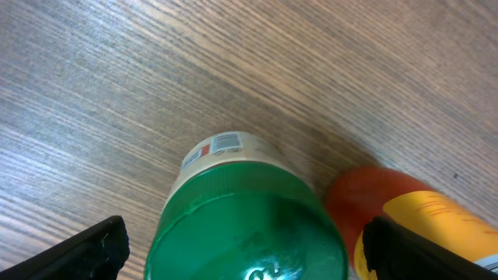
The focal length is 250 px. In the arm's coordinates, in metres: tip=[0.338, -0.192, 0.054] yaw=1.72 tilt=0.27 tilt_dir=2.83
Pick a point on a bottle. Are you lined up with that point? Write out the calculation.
Bottle: pixel (374, 191)
Going straight down, the gripper lands at: (247, 229)
Gap right in the picture ≈ 0.073 m
Gap up in the picture ≈ -0.001 m
Picture right, in the arm's axes = (cos(yaw), sin(yaw)) = (cos(1.72), sin(1.72)) = (-0.149, 0.989)
Picture up, in the arm's axes = (-sin(yaw), cos(yaw)) = (-0.989, -0.149)
Move = gap right × picture right + gap up × picture up = 0.073 × (-0.149, 0.989) + (-0.001) × (-0.989, -0.149) = (-0.010, 0.072) m
Target = tip + move = (0.338, -0.192) + (-0.010, 0.072) = (0.328, -0.120) m
Length of the move = √((-0.010)² + 0.072²) = 0.073 m
Lined up (within 0.02 m)? 0.073 ≥ 0.02, so no
